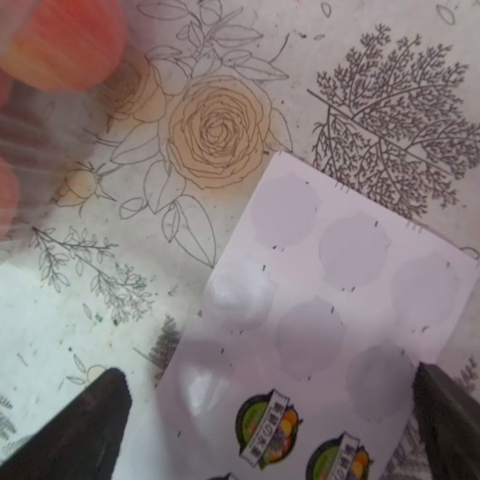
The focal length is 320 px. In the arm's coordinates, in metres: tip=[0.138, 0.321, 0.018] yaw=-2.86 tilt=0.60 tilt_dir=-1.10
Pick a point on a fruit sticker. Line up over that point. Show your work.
Fruit sticker: pixel (267, 426)
Spot straight below the gripper: (274, 376)
Offset right in the image ≈ -0.002 m
Offset up in the image ≈ -0.015 m
Image right, in the arm's axes = (cos(yaw), sin(yaw)) = (cos(-2.86), sin(-2.86)) = (-0.961, -0.278)
Image up, in the arm's axes = (-sin(yaw), cos(yaw)) = (0.278, -0.961)
Move = offset right × image right + offset up × image up = -0.002 × (-0.961, -0.278) + (-0.015) × (0.278, -0.961) = (-0.002, 0.015) m
New position = tip + move = (0.138, 0.321) + (-0.002, 0.015) = (0.136, 0.336) m
Length of the move = √((-0.002)² + 0.015²) = 0.015 m
Lined up already (within 0.02 m)? 0.015 < 0.02, so yes
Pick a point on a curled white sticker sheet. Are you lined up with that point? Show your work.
Curled white sticker sheet: pixel (338, 290)
Spot straight below the gripper: (274, 376)
Offset right in the image ≈ 0.021 m
Offset up in the image ≈ 0.026 m
Image right, in the arm's axes = (cos(yaw), sin(yaw)) = (cos(-2.86), sin(-2.86)) = (-0.961, -0.278)
Image up, in the arm's axes = (-sin(yaw), cos(yaw)) = (0.278, -0.961)
Move = offset right × image right + offset up × image up = 0.021 × (-0.961, -0.278) + 0.026 × (0.278, -0.961) = (-0.013, -0.031) m
New position = tip + move = (0.138, 0.321) + (-0.013, -0.031) = (0.125, 0.290) m
Length of the move = √((-0.013)² + (-0.031)²) = 0.034 m
Lined up (within 0.02 m)? 0.034 ≥ 0.02, so no
